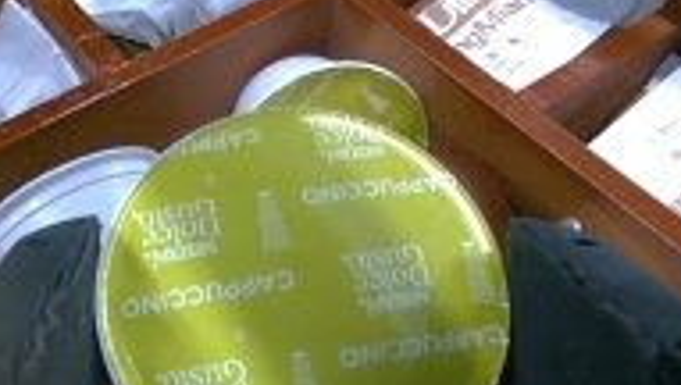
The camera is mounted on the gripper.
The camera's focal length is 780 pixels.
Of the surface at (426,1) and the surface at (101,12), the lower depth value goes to the surface at (101,12).
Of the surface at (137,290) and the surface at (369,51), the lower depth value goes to the surface at (137,290).
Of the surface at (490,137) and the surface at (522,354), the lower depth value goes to the surface at (522,354).
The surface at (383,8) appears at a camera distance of 20 centimeters.
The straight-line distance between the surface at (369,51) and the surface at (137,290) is 14 centimeters.
